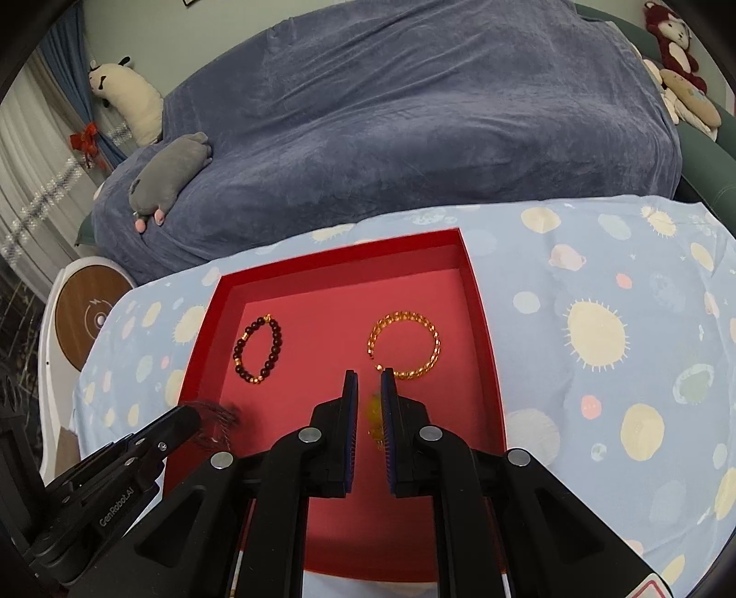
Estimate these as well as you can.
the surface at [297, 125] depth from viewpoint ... 86 centimetres
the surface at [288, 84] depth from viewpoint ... 80 centimetres
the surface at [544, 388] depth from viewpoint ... 17 centimetres
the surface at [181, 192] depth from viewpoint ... 84 centimetres
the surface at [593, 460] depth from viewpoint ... 13 centimetres
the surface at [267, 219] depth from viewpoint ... 74 centimetres
